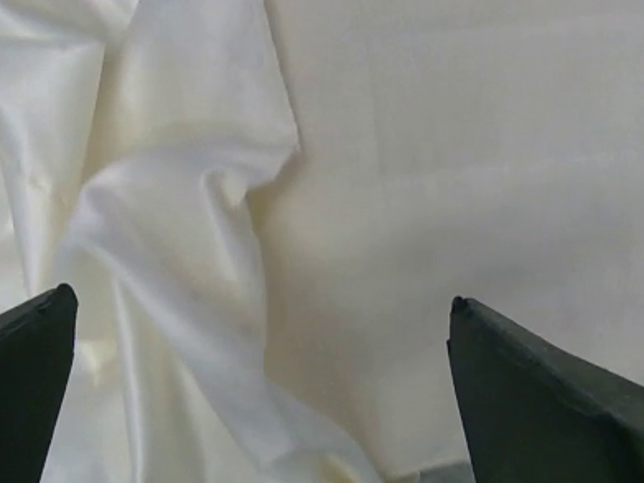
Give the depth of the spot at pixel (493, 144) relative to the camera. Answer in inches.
12.2
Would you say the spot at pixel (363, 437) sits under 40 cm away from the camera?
Yes
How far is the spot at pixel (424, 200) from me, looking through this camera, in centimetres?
30.4
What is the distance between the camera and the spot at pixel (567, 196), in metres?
0.312
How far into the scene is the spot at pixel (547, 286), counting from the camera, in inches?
12.2
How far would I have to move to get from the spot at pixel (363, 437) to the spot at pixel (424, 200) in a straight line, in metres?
0.114
